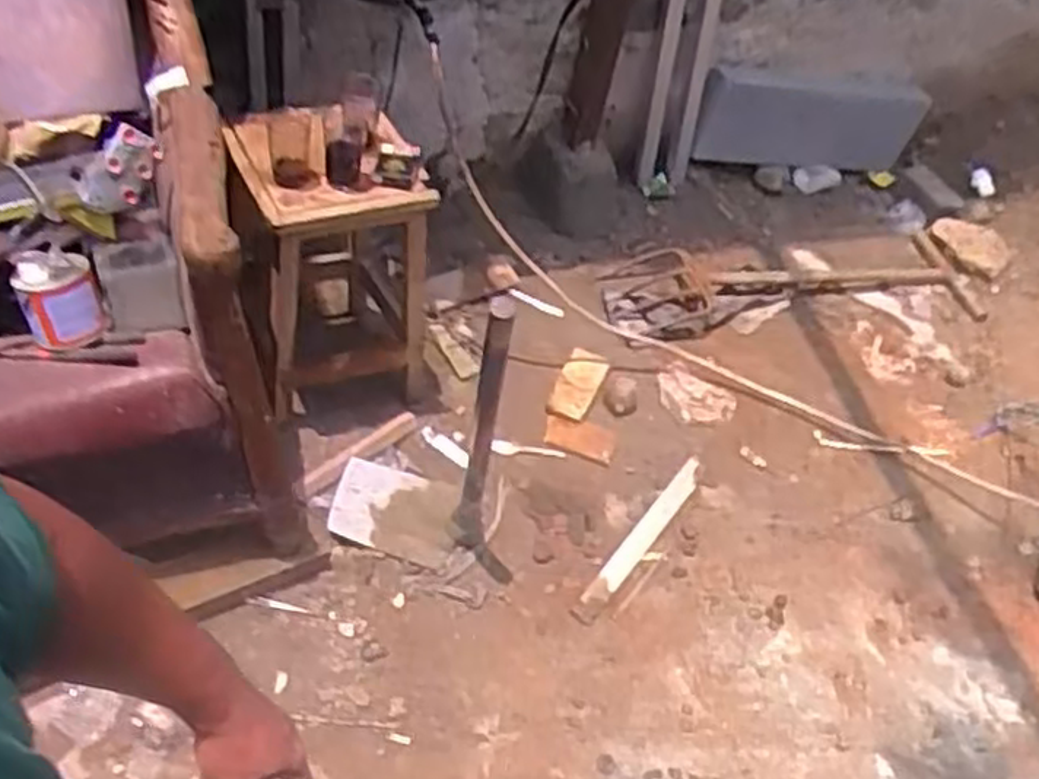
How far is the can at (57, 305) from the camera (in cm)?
127.1
